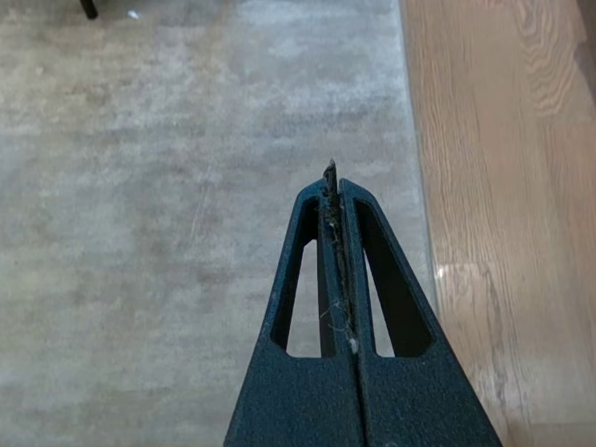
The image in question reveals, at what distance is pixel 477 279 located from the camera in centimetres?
101.6

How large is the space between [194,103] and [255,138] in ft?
0.557

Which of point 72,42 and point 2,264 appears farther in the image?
point 72,42

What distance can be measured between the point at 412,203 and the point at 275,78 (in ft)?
1.389

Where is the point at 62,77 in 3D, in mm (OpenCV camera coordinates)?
(-552, -343, 1213)

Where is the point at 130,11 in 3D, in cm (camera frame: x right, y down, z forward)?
(-41.1, -52.1, 127.4)

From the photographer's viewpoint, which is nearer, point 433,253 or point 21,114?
point 433,253

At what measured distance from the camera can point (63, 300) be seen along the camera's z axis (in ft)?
3.379

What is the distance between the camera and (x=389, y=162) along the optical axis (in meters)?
1.106

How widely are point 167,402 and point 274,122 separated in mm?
616

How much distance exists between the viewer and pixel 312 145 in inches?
44.31

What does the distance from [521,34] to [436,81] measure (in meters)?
0.244

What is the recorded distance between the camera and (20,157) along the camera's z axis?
3.752 feet

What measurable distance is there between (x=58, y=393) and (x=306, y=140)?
703 millimetres

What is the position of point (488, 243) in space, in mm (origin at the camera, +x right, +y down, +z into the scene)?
(378, 39, 1041)

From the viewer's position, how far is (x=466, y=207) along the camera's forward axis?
107.0 centimetres

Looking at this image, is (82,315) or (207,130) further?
(207,130)

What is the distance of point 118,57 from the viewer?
1227 millimetres

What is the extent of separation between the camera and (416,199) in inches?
42.30

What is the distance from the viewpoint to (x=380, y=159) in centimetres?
110.8

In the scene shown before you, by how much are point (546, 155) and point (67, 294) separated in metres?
1.028
